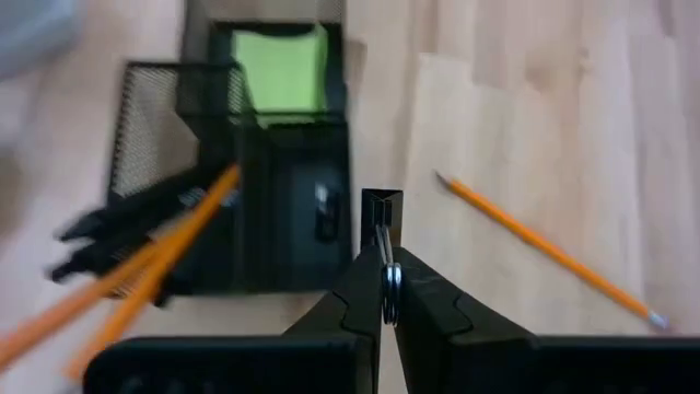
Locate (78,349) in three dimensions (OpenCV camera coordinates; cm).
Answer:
(-16.6, 9.0, 21.1)

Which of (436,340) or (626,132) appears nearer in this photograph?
(436,340)

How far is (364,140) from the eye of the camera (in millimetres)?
260

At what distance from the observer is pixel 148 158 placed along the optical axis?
163mm

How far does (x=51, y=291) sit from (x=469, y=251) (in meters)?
0.270

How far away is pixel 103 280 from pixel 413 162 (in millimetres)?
196

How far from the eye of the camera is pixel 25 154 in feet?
0.786

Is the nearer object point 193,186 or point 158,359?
point 158,359

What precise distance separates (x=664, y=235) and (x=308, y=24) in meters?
0.308

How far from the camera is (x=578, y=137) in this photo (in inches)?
10.75

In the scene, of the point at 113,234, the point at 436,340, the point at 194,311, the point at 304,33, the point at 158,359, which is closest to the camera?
the point at 158,359

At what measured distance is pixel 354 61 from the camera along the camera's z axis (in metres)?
0.276

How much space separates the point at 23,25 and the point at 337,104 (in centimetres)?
21.6

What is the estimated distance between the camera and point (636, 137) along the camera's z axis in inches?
10.89

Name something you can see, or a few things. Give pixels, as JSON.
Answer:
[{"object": "small black binder clip", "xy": [381, 208]}]

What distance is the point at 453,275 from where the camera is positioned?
0.785 feet

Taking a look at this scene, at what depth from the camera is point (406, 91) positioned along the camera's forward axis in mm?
273

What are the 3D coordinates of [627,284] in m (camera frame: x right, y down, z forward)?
(0.192, 0.058, 0.245)
